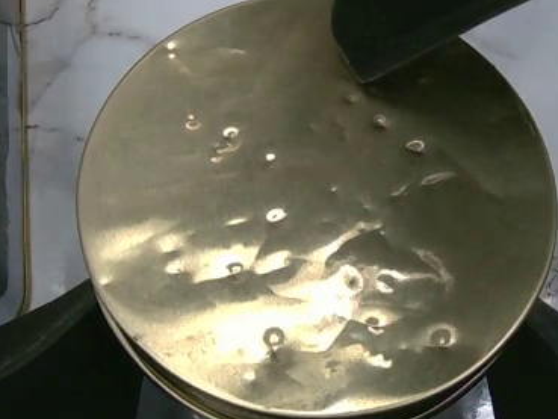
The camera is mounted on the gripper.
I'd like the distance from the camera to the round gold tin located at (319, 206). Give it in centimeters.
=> 9.7 centimeters
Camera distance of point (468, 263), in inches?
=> 3.7 inches
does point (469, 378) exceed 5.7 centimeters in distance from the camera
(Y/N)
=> Y
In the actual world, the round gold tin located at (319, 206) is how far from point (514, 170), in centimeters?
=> 3.5 centimeters
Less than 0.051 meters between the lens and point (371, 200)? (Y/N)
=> N
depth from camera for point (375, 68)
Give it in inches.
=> 4.0 inches
